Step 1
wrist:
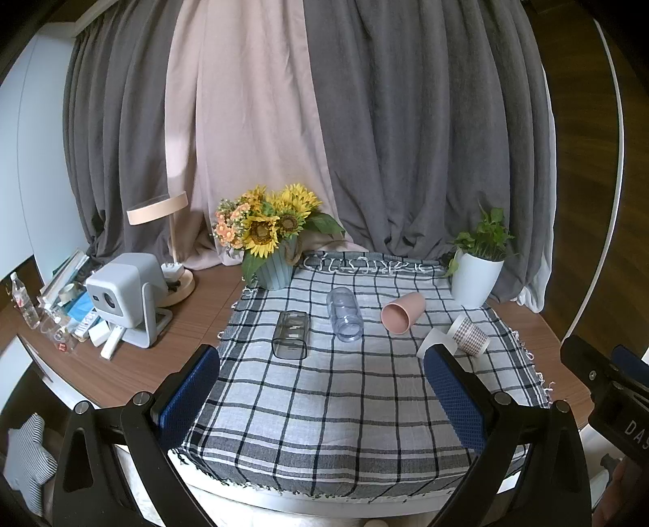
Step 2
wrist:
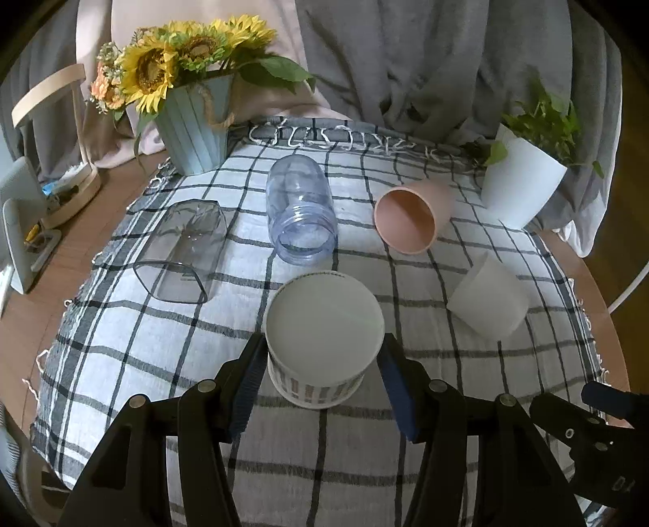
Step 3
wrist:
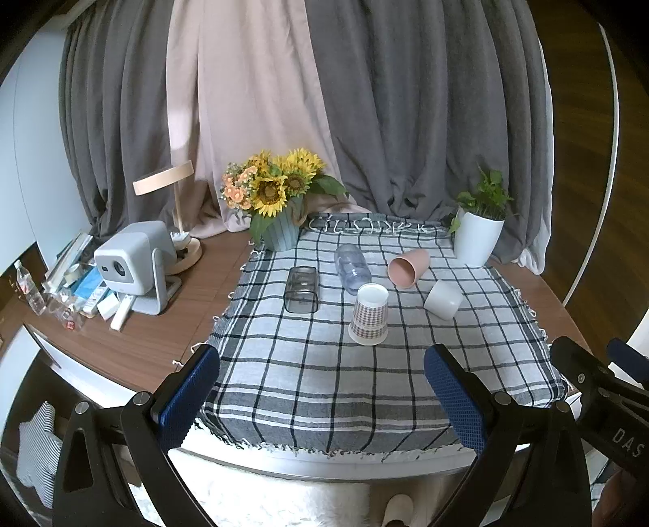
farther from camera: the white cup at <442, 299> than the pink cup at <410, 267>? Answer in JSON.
{"result": false}
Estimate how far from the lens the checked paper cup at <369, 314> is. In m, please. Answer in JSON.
{"result_m": 0.389}
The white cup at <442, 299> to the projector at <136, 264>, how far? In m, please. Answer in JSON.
{"result_m": 0.606}
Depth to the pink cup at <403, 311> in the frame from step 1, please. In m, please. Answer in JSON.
{"result_m": 0.532}
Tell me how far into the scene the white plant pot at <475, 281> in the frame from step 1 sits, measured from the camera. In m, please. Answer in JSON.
{"result_m": 0.542}
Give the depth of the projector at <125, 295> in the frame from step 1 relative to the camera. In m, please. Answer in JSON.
{"result_m": 0.380}
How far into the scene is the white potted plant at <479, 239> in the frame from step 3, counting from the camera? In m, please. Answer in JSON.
{"result_m": 0.551}
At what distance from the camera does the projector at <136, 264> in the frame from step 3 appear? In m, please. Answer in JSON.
{"result_m": 0.397}
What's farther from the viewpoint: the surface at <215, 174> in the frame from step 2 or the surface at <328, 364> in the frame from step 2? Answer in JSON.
{"result": "surface at <215, 174> in the frame from step 2"}
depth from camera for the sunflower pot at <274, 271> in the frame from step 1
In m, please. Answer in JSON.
{"result_m": 0.638}
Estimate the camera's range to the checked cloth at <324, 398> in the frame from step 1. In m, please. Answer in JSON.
{"result_m": 0.385}
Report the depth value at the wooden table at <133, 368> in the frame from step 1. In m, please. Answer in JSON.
{"result_m": 0.398}
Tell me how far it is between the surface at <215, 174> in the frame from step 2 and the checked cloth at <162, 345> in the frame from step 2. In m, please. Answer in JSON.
{"result_m": 0.279}
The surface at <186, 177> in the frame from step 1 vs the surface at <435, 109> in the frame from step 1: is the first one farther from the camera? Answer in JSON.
{"result": true}
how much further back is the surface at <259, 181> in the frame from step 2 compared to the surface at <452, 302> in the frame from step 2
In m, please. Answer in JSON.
{"result_m": 0.138}
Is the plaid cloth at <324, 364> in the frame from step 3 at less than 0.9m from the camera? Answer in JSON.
{"result": true}
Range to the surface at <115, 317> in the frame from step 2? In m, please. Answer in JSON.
{"result_m": 0.182}
